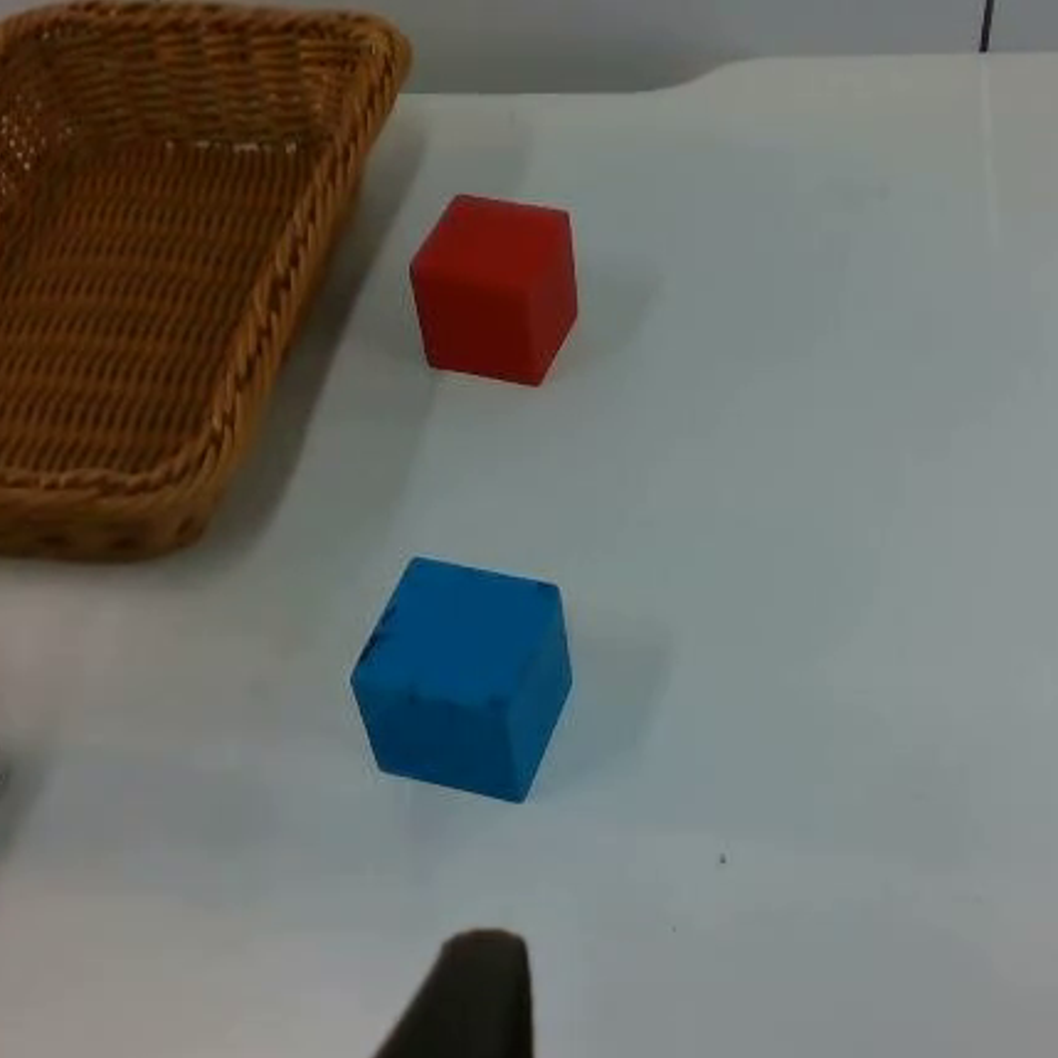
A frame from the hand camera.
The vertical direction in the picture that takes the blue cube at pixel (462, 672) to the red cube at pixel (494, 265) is up.
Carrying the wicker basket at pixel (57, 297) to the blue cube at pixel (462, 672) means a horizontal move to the right in the frame.
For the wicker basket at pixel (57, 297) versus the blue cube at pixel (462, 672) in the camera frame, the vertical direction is up.
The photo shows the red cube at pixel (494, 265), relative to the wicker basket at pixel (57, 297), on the right.
